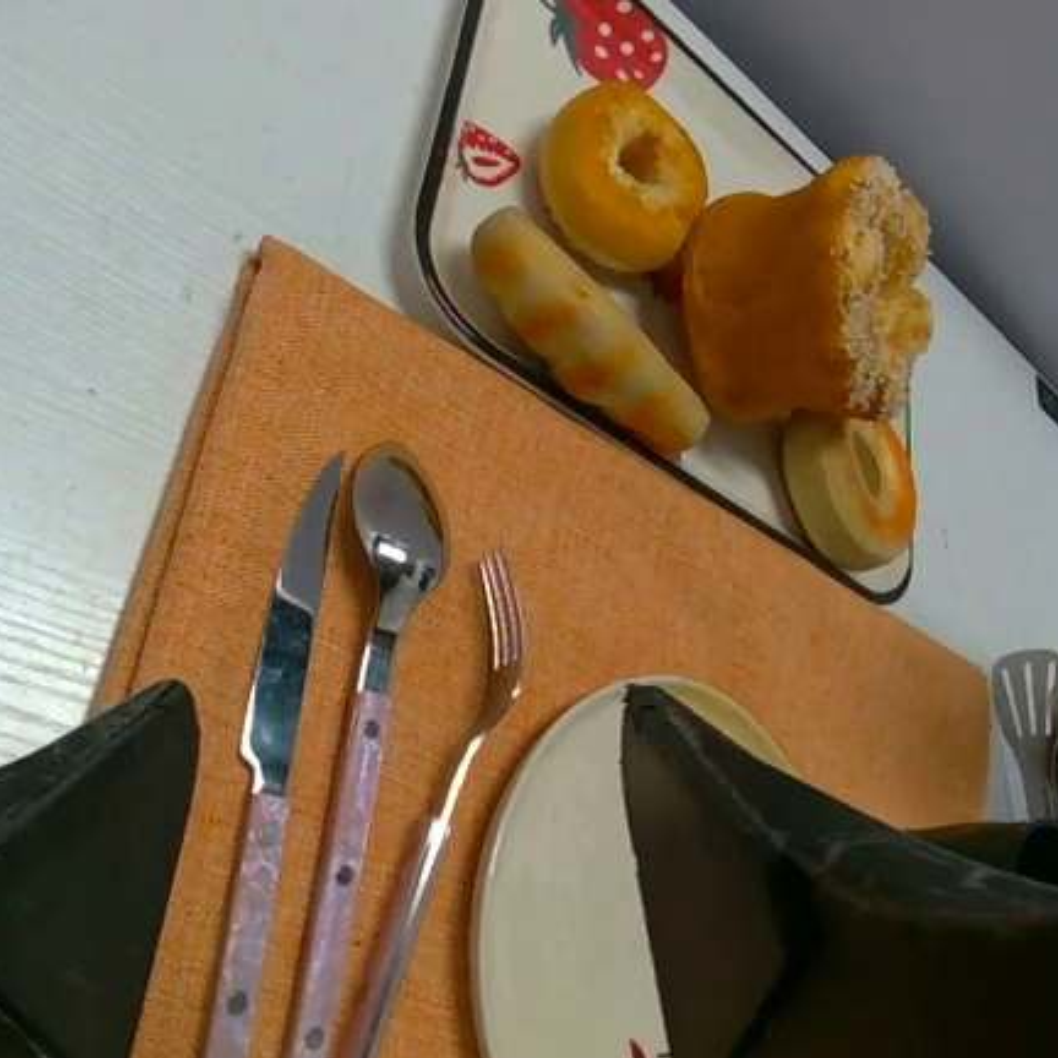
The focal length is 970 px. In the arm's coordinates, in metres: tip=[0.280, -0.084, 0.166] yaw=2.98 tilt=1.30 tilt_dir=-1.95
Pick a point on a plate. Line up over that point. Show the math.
Plate: at (569, 1017)
Spot straight below the gripper: (82, 799)
Error right in the picture ≈ 0.172 m
Error up in the picture ≈ -0.061 m
Picture right, in the arm's axes = (cos(yaw), sin(yaw)) = (cos(2.98), sin(2.98)) = (-0.987, 0.161)
Picture up, in the arm's axes = (-sin(yaw), cos(yaw)) = (-0.161, -0.987)
Move = error right · picture right + error up · picture up = 0.172 · (-0.987, 0.161) + (-0.061) · (-0.161, -0.987) = (-0.160, 0.088) m
Goal = tip + move = (0.280, -0.084) + (-0.160, 0.088) = (0.120, 0.004) m
Distance to move = √((-0.160)² + 0.088²) = 0.183 m
Lined up to begin with (within 0.02 m)? 0.183 ≥ 0.02, so no
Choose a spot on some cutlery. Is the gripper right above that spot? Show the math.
Cutlery: at (270, 723)
Spot straight below the gripper: (82, 799)
Error right in the picture ≈ 0.050 m
Error up in the picture ≈ 0.026 m
Picture right, in the arm's axes = (cos(yaw), sin(yaw)) = (cos(2.98), sin(2.98)) = (-0.987, 0.161)
Picture up, in the arm's axes = (-sin(yaw), cos(yaw)) = (-0.161, -0.987)
Move = error right · picture right + error up · picture up = 0.050 · (-0.987, 0.161) + 0.026 · (-0.161, -0.987) = (-0.054, -0.018) m
Goal = tip + move = (0.280, -0.084) + (-0.054, -0.018) = (0.226, -0.102) m
Distance to move = √((-0.054)² + (-0.018)²) = 0.057 m
Lined up (within 0.02 m)? 0.057 ≥ 0.02, so no
